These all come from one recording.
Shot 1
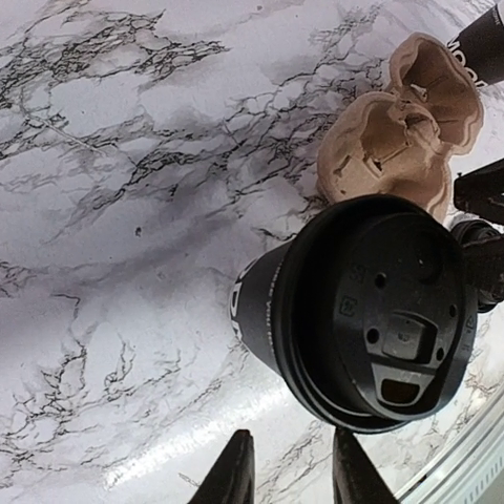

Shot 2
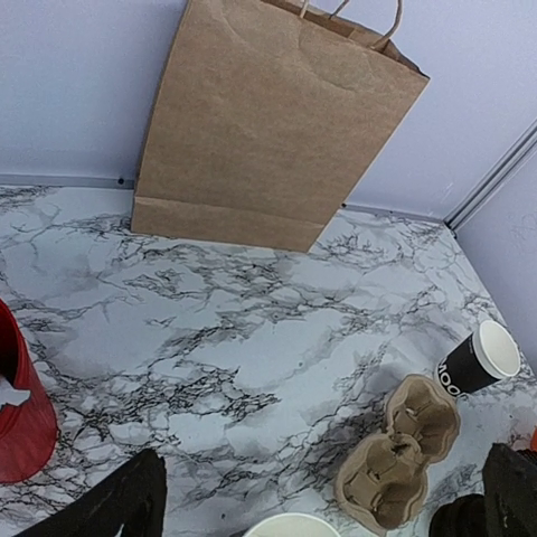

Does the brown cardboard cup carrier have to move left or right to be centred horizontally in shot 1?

left

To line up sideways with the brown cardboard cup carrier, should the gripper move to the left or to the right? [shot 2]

right

